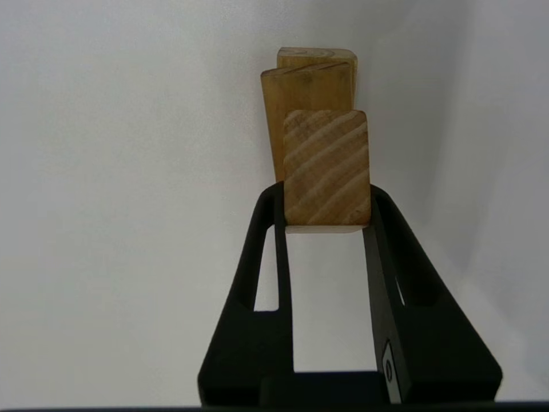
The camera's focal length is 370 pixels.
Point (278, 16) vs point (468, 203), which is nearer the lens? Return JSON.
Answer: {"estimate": "point (278, 16)"}
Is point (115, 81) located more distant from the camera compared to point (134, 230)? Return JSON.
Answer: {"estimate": false}
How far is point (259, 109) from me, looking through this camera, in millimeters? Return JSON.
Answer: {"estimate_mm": 169}
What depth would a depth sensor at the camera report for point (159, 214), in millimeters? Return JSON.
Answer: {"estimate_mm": 201}
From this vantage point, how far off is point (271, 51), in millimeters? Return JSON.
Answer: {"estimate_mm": 156}
